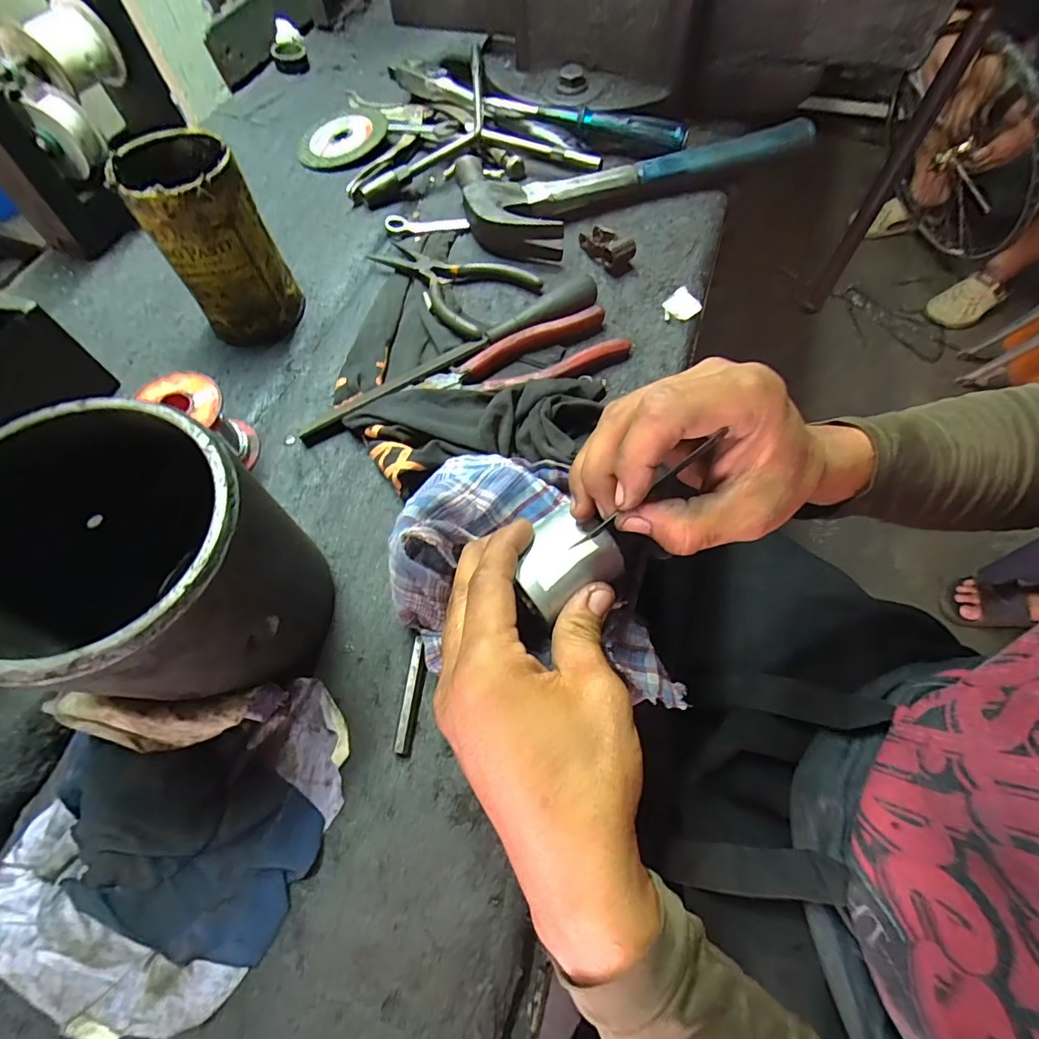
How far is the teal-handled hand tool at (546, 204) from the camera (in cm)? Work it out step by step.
Opposite edges: (463, 207), (816, 138)
Actual span across the line of sight ≈ 32.5 cm
Apparent span = sqrt((816 - 463)^2 + (207 - 138)^2) = 360 px
Focal length ≈ 480 px
Distance = focal length * actual span / apparent span = 480 * 32.5 / 360 = 43.3 cm
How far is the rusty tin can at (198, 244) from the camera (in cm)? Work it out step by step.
Opposite edges: (144, 134), (288, 335)
Actual span across the line of sight ≈ 17.9 cm
Apparent span = sqrt((288 - 144)^2 + (335 - 134)^2) = 247 px
Distance = focal length * actual span / apparent span = 480 * 17.9 / 247 = 34.8 cm
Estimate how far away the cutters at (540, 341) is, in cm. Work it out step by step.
Opposite edges: (424, 385), (603, 325)
Actual span across the line of sight ≈ 14.2 cm
Apparent span = sqrt((603 - 424)^2 + (385 - 325)^2) = 189 px
Distance = focal length * actual span / apparent span = 480 * 14.2 / 189 = 36.1 cm
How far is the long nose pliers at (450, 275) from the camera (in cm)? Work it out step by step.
Opposite edges: (365, 258), (543, 288)
Actual span across the line of sight ≈ 15.1 cm
Apparent span = sqrt((543 - 365)^2 + (288 - 258)^2) = 181 px
Distance = focal length * actual span / apparent span = 480 * 15.1 / 181 = 40.0 cm
